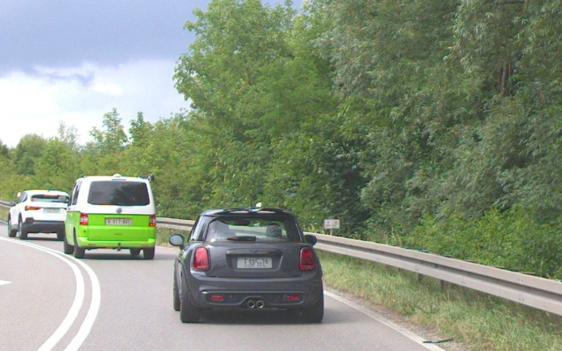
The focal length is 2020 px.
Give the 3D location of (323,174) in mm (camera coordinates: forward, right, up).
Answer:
(53922, 1136, 36)

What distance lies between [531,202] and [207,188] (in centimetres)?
3207

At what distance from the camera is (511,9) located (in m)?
22.2

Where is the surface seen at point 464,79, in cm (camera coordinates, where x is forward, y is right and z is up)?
(2579, 235, 122)

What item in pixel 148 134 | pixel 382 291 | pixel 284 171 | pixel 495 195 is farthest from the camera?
pixel 148 134

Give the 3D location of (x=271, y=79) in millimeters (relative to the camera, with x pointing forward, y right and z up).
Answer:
(60858, -299, 2884)

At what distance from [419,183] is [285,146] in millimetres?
14393

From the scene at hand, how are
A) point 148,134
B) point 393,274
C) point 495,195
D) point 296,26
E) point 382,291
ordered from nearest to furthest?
point 382,291
point 393,274
point 495,195
point 296,26
point 148,134

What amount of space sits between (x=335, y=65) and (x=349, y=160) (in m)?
4.42

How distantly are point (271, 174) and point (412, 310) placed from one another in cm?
3081

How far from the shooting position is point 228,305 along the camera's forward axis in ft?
77.4

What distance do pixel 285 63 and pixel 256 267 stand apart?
120 ft

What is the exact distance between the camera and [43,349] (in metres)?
20.3

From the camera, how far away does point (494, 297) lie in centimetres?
2411

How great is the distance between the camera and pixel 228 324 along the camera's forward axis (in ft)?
80.7

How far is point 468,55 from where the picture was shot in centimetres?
2220

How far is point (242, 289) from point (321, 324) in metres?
1.71

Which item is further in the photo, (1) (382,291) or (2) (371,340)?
(1) (382,291)

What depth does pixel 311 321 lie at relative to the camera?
84.4 feet

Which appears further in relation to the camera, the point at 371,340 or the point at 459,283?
the point at 459,283

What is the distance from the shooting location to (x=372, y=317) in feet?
86.0

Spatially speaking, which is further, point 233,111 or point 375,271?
point 233,111

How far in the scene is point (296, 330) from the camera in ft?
77.7
